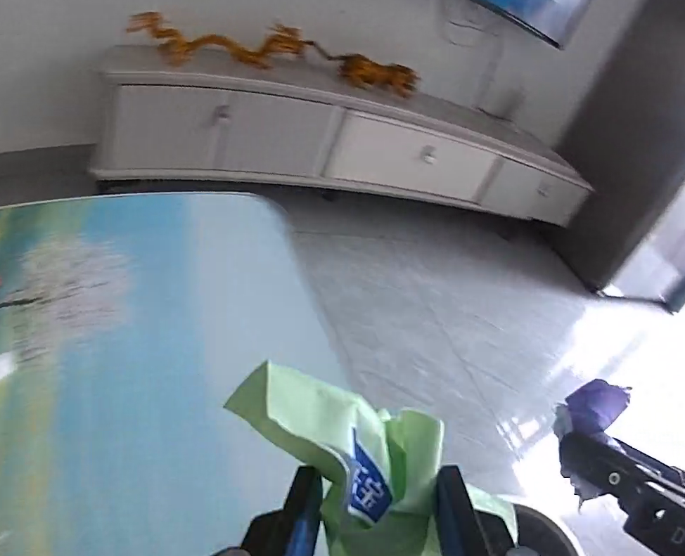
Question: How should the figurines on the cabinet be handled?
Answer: Lift them gently by their sturdier parts, avoiding any thin, protruding bits.

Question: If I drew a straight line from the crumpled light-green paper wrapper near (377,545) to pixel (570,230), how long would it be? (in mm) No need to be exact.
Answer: 2000

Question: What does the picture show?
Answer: A black gripper holds a crumpled light-green wrapper beside a table with a blue patterned top, with a long low cabinet topped by golden-orange animal figurines in the background.

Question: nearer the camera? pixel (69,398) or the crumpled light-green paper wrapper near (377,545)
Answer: crumpled light-green paper wrapper near (377,545)

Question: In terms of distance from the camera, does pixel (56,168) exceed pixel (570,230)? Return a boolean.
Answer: False

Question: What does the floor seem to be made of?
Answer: It seems to be made of glossy grey tiles.

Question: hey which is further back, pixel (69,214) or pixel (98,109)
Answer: pixel (98,109)

